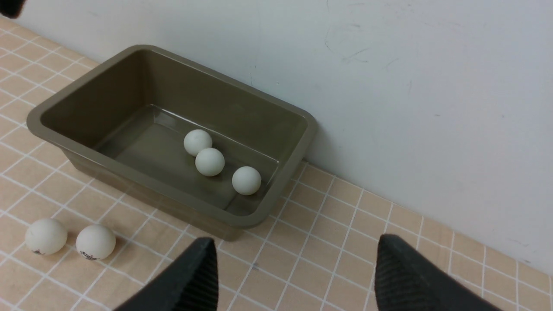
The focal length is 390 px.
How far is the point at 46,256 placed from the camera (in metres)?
0.44

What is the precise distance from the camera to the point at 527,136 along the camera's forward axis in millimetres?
462

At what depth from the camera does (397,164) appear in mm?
565

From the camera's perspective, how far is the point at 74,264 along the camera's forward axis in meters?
0.44

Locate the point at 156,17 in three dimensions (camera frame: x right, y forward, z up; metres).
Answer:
(-0.193, 0.591, 0.217)

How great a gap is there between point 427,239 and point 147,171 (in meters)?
0.41

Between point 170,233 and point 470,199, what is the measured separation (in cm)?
40.8

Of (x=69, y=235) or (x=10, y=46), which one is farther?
(x=10, y=46)

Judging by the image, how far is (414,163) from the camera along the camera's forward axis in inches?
21.69

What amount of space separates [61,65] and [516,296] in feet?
2.59

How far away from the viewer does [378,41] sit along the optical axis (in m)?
0.47

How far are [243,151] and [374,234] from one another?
9.20 inches

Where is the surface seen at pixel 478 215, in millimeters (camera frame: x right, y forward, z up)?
(275, 558, -75)

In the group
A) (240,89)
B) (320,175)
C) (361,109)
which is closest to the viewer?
(361,109)

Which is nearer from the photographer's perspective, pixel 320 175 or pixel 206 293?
pixel 206 293

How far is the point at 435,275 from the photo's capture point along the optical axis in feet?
0.29

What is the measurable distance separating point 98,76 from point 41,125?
0.12 metres

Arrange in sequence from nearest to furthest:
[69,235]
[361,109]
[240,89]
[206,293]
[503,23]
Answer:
1. [206,293]
2. [503,23]
3. [69,235]
4. [361,109]
5. [240,89]

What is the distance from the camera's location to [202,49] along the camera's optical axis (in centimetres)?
58.9

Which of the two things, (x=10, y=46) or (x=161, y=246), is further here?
(x=10, y=46)

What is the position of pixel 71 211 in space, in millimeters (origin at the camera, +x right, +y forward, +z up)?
(-264, 487, -60)

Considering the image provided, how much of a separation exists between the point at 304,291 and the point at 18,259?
32.3 cm

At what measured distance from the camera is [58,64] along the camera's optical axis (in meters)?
0.67
